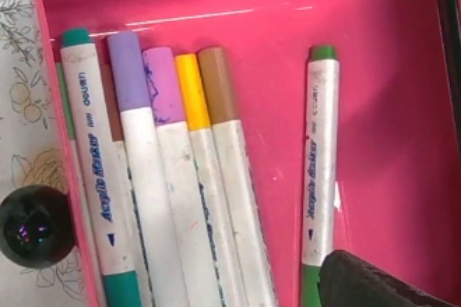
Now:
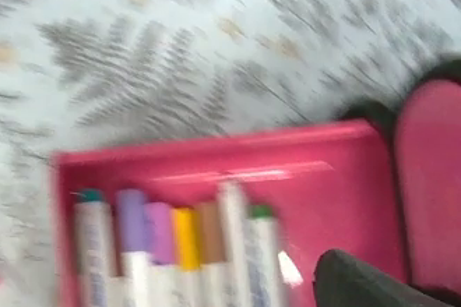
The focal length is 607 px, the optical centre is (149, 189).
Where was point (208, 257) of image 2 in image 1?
[223, 112]
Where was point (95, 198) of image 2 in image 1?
[85, 40]
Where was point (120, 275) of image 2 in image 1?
[121, 139]
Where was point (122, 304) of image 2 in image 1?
[125, 175]
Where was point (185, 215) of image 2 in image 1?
[189, 63]
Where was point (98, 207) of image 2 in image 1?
[90, 51]
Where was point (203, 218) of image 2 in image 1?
[209, 67]
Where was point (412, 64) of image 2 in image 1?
out of view
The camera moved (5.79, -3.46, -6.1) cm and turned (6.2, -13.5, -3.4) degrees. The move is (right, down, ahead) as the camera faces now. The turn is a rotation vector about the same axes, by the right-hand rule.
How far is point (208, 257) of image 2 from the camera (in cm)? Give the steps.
In image 1: (223, 112)
Lens distortion: small
With the camera's turn undone = (223, 112) rotated by (-6.2, 13.5, 3.4) degrees = (377, 185)
Shift in x = 377 − 208 = 169 px
Pixels from centre = 377 − 149 = 228 px
Depth = (focal length × move right − pixels from centre × move ahead) ÷ shift = (607 × 5.79 − 228 × (-6.1)) ÷ 169 = (3514.53 − (-1390.8)) ÷ 169 = 4905.33 ÷ 169 = 29.0 cm
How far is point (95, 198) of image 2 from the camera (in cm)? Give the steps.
In image 1: (85, 40)
Lens distortion: small
With the camera's turn undone = (85, 40) rotated by (-6.2, 13.5, 3.4) degrees = (236, 109)
Shift in x = 236 − 95 = 141 px
Pixels from centre = 236 − 149 = 87 px
Depth = (focal length × move right − pixels from centre × move ahead) ÷ shift = (607 × 5.79 − 87 × (-6.1)) ÷ 141 = (3514.53 − (-530.7)) ÷ 141 = 4045.23 ÷ 141 = 28.7 cm
